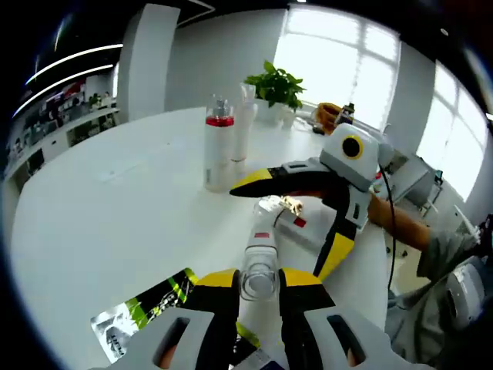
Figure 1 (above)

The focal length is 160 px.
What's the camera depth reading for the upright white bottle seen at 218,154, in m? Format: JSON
{"estimate_m": 0.249}
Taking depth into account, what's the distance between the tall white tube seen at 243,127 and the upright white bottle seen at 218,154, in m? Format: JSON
{"estimate_m": 0.084}
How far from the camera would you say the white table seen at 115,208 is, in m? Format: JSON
{"estimate_m": 0.208}
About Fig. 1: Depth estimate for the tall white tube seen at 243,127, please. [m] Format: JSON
{"estimate_m": 0.291}
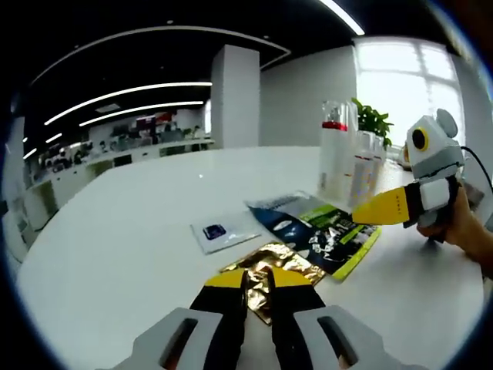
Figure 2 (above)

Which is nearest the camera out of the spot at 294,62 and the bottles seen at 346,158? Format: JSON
{"estimate": "bottles seen at 346,158"}
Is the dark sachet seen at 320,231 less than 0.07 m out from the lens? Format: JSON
{"estimate": false}
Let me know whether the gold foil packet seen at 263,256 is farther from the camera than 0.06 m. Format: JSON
{"estimate": true}
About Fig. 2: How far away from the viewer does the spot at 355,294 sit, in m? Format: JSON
{"estimate_m": 0.092}
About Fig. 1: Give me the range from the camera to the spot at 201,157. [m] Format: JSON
{"estimate_m": 0.395}
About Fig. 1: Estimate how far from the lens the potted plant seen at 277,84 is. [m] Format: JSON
{"estimate_m": 0.738}
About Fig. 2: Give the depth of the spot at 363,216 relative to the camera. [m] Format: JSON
{"estimate_m": 0.103}
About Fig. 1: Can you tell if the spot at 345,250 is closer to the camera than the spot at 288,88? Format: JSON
{"estimate": true}
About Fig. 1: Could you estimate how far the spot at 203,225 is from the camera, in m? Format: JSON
{"estimate_m": 0.225}
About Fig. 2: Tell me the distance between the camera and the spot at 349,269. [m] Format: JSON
{"estimate_m": 0.115}
